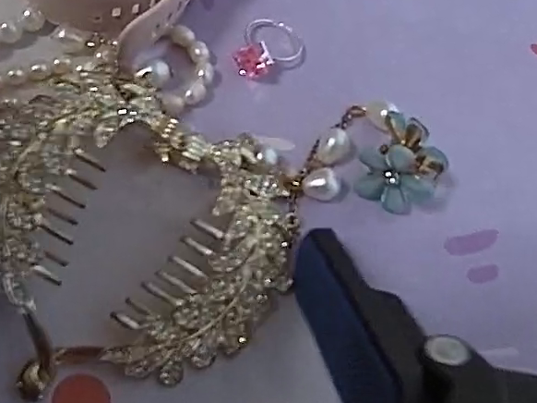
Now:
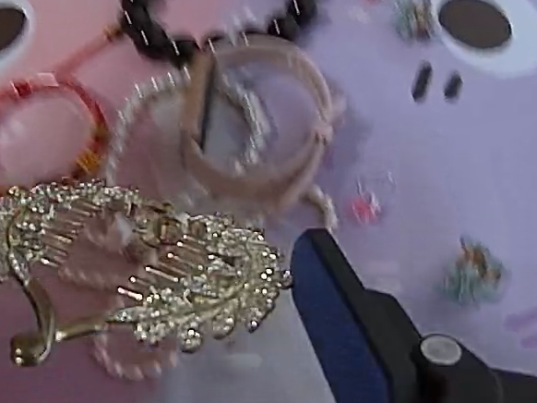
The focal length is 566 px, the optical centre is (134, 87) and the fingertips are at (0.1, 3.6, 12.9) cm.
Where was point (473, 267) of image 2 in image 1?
[403, 153]
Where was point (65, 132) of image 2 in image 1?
out of view
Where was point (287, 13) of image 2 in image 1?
out of view
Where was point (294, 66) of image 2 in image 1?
out of view
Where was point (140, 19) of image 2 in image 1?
out of view
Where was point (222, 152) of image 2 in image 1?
out of view
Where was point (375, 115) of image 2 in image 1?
out of view
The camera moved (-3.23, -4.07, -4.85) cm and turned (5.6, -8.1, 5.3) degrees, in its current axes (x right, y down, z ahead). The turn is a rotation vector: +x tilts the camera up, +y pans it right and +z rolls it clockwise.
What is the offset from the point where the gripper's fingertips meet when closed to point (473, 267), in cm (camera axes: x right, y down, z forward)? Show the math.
Match in image 1: (403, 153)
Lens distortion: too large to triangulate
Estimated depth ≈ 16.5 cm
Right of the camera ≈ 11.9 cm
Down from the camera ≈ 6.3 cm
From the fingertips = (right, down, depth) − fingertips = (11.9, 6.3, 16.5) − (0.1, 3.6, 12.9) = (11.8, 2.7, 3.6) cm
Is that point where the fingertips would close? no
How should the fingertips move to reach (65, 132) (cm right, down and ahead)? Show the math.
Match in image 1: out of view, so can't triangulate
Estimated depth ≈ 23.9 cm
Right of the camera = (x − centre x) × depth / focal length = (65 − 134) × 23.9 / 566 = -2.9 cm
Down from the camera = (y − centre y) × depth / focal length = (132 − 87) × 23.9 / 566 = 1.9 cm
From the fingertips = (right, down, depth) − fingertips = (-2.9, 1.9, 23.9) − (0.1, 3.6, 12.9) = (-3.0, -1.7, 11.0) cm
Is that point where the fingertips would close? no
